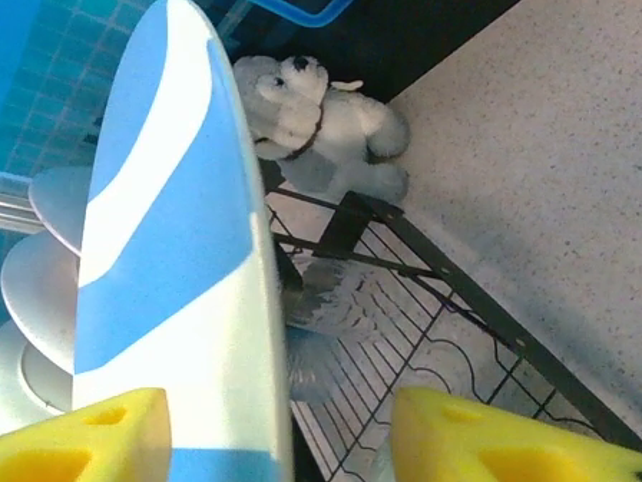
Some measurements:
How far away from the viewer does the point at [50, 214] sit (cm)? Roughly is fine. The depth is 33 centimeters.
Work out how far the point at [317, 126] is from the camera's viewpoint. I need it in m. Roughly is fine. Maybe 0.59 meters.
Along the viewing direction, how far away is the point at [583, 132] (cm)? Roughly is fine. The point at [583, 132] sits about 49 centimeters away.
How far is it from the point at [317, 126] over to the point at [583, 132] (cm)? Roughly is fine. Roughly 25 centimeters.
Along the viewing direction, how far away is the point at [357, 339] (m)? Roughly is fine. I'd say 0.63 meters.
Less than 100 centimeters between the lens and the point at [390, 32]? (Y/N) Y.
